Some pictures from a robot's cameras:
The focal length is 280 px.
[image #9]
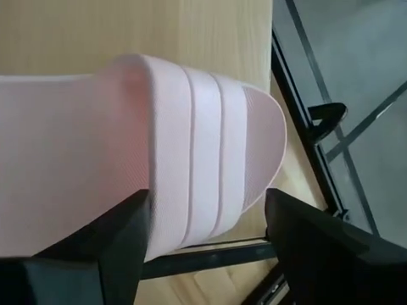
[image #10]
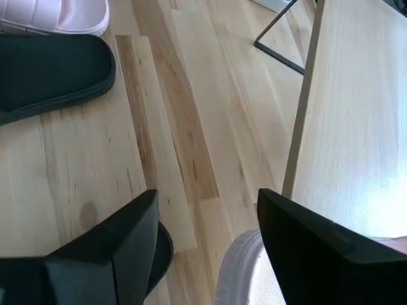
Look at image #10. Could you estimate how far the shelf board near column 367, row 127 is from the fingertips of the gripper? 21.5 centimeters
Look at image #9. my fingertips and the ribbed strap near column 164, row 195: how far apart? 1.9 centimeters
